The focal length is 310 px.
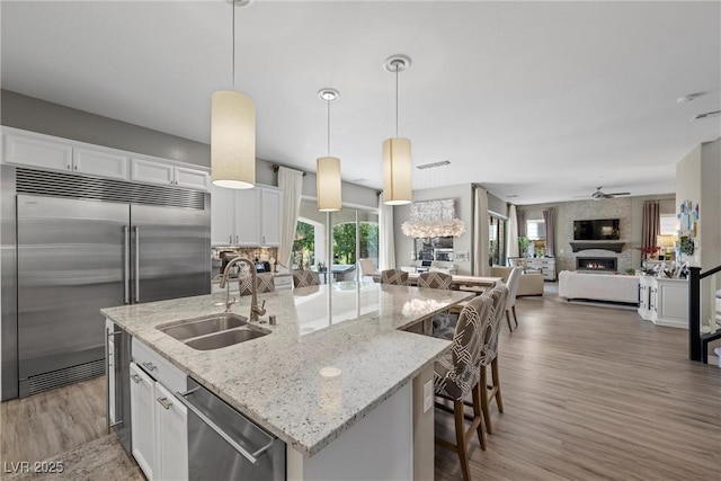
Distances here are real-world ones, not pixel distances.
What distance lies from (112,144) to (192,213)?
1098mm

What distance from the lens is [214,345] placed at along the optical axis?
5.69 ft

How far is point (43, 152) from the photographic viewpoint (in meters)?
2.68

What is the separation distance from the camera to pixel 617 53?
7.36ft

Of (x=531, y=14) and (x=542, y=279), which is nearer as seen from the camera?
(x=531, y=14)

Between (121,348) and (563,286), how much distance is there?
8.05 metres

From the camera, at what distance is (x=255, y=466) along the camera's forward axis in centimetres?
88

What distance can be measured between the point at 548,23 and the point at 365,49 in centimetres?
118

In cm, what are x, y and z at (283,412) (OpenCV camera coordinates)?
(-22, 48, 86)

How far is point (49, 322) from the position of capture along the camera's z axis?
2699 mm

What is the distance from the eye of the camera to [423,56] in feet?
7.48

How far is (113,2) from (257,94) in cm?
116

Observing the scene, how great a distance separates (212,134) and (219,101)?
176 mm

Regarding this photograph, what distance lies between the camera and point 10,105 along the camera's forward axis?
9.24 ft

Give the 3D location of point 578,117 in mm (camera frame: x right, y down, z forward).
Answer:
(2426, -1367, 3406)

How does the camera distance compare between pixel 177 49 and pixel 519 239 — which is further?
pixel 519 239

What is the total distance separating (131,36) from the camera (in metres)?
2.06

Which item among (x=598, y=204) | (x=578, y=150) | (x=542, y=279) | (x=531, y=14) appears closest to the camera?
(x=531, y=14)

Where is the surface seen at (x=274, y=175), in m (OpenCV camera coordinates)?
(-1.45, -1.10, 5.13)

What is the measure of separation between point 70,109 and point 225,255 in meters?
2.20

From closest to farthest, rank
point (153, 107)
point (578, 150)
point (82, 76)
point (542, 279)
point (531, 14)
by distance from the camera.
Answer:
point (531, 14), point (82, 76), point (153, 107), point (578, 150), point (542, 279)

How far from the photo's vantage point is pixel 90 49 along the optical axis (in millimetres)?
2193

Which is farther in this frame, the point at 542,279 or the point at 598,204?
the point at 598,204
